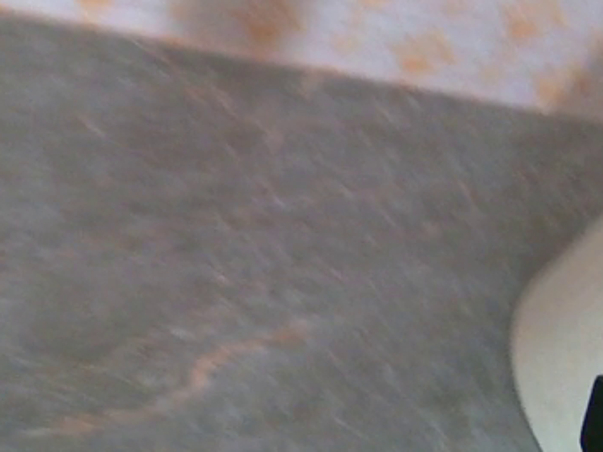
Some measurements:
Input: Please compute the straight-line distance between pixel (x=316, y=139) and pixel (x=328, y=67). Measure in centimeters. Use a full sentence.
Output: The distance of pixel (x=316, y=139) from pixel (x=328, y=67) is about 8.8 cm.
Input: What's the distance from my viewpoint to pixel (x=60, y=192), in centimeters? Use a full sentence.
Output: Pixel (x=60, y=192) has a depth from the camera of 43.4 cm.
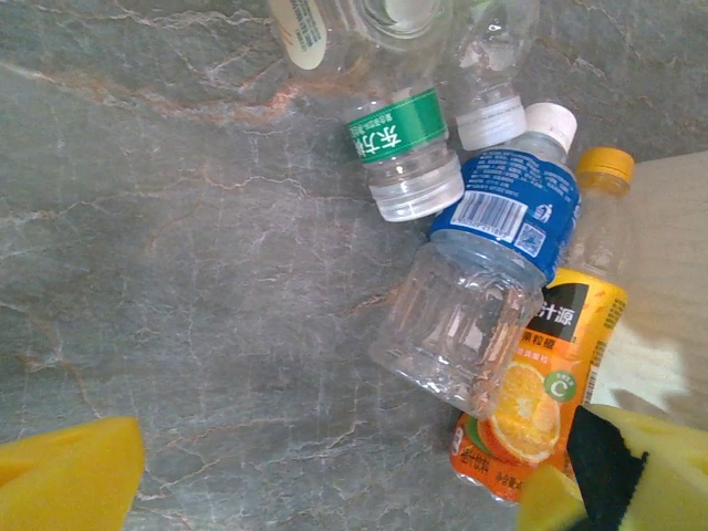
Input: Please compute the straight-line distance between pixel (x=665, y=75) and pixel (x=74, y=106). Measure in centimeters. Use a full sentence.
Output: The distance of pixel (x=665, y=75) from pixel (x=74, y=106) is about 41.6 cm.
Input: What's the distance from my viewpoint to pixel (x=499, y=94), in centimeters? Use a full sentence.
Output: Pixel (x=499, y=94) has a depth from the camera of 20.2 cm.
